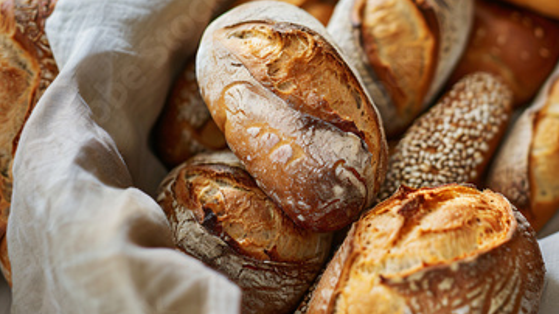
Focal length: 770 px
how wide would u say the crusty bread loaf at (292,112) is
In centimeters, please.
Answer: 9.3 centimeters wide.
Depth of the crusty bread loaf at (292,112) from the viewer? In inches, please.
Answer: About 19.3 inches from the camera.
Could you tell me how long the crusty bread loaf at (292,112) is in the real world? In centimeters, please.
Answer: Estimated 15.5 centimeters.
